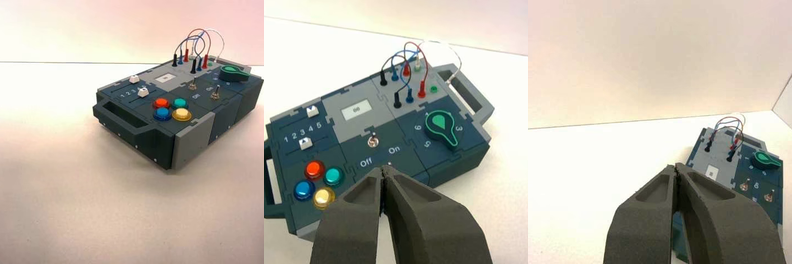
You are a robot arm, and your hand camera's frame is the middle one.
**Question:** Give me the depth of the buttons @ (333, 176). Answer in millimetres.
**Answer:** around 342 millimetres

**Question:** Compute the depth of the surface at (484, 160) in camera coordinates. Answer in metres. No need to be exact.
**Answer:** around 0.44 metres

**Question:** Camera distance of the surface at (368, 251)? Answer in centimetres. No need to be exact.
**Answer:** around 7 centimetres

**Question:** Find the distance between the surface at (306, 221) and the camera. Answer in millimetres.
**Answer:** around 317 millimetres

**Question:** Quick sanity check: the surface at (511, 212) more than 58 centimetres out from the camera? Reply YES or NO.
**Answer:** NO

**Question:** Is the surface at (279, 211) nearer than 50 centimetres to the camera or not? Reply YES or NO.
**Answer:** YES

